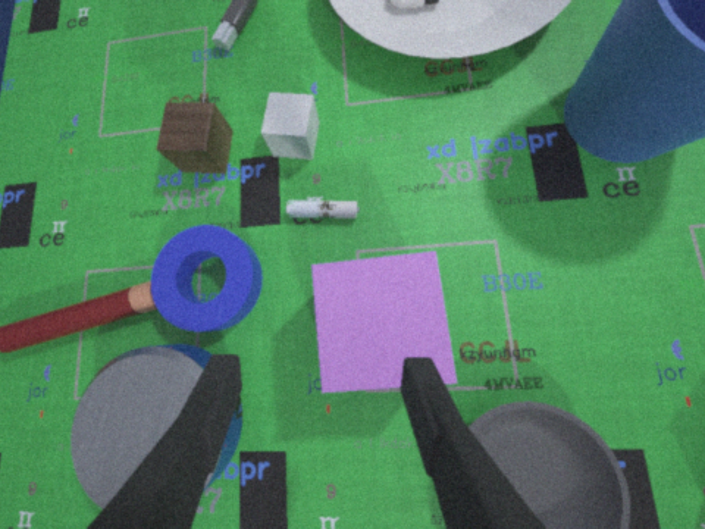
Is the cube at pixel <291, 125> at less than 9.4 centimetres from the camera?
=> No.
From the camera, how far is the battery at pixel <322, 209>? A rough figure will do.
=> Approx. 20 centimetres.
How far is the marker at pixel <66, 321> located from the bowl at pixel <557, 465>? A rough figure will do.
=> Approx. 29 centimetres.
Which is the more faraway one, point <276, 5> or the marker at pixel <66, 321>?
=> Point <276, 5>.
